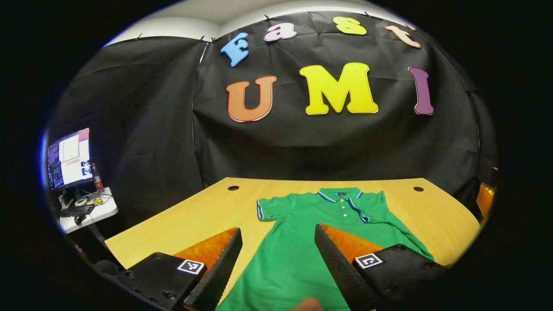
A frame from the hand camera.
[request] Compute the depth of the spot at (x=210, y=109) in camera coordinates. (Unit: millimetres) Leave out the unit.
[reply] 747
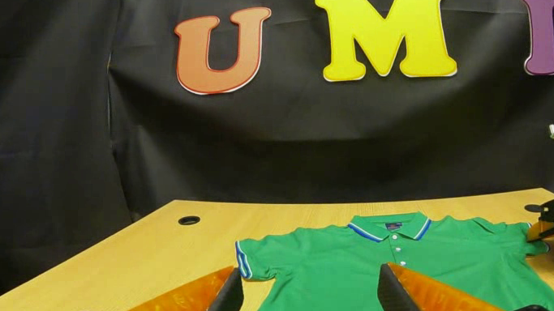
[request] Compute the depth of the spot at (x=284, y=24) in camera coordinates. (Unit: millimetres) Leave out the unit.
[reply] 610
